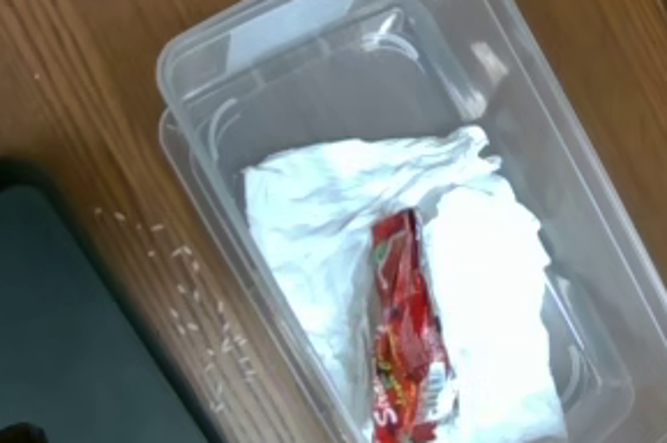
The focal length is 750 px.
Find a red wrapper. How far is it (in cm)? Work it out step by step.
Location: (411, 365)
Edge pixels: (374, 333), (439, 332)
Apparent size = sqrt((439 - 374)^2 + (333 - 332)^2) = 65 px
Physical size ≈ 3.8 cm
Distance = focal length * physical size / apparent size = 750 * 3.8 / 65 = 43.8 cm
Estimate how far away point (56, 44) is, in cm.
42.2
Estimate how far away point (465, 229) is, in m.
0.448
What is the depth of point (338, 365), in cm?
43.5
